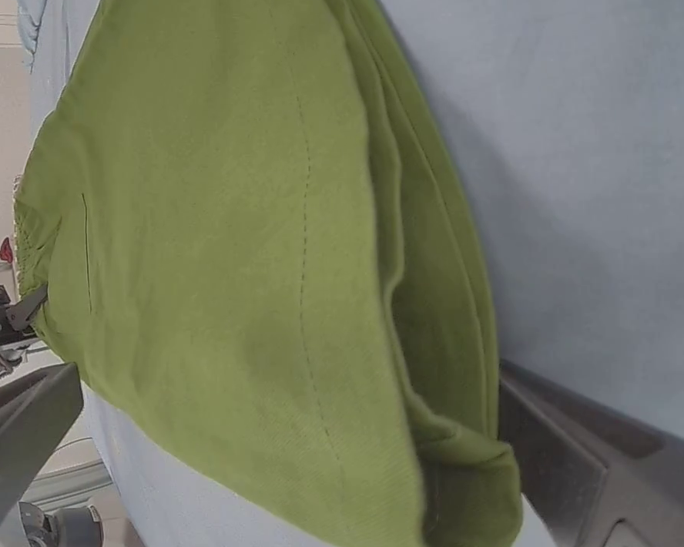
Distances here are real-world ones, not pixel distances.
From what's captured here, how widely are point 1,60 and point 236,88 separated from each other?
329.1 centimetres

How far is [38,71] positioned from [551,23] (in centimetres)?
109.4

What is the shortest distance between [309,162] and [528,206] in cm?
4.9

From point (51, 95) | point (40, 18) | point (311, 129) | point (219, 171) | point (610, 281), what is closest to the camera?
point (610, 281)

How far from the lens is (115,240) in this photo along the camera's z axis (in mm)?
203

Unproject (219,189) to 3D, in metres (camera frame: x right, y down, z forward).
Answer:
(-0.039, -0.026, 0.122)

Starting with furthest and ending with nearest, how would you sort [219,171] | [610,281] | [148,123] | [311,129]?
[148,123], [219,171], [311,129], [610,281]

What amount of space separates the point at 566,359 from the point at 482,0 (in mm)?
74

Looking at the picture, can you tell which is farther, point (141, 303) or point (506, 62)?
point (141, 303)

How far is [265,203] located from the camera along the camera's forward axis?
0.342ft

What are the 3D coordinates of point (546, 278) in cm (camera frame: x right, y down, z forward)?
(4.1, 0.2, 7.9)

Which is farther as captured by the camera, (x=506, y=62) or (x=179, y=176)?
(x=179, y=176)

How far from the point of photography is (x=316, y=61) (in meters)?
0.091

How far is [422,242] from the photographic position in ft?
0.284

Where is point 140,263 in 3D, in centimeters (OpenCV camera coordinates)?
(-9.5, -0.2, 17.6)

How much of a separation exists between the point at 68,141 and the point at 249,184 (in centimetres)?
26.0

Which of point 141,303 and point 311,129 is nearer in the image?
point 311,129

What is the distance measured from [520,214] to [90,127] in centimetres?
27.2

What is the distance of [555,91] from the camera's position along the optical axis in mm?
67

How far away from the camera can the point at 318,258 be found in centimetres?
8.7

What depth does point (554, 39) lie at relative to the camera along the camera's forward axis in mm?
64

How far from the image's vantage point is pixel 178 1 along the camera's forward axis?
12.7cm

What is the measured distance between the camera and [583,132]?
0.218 feet
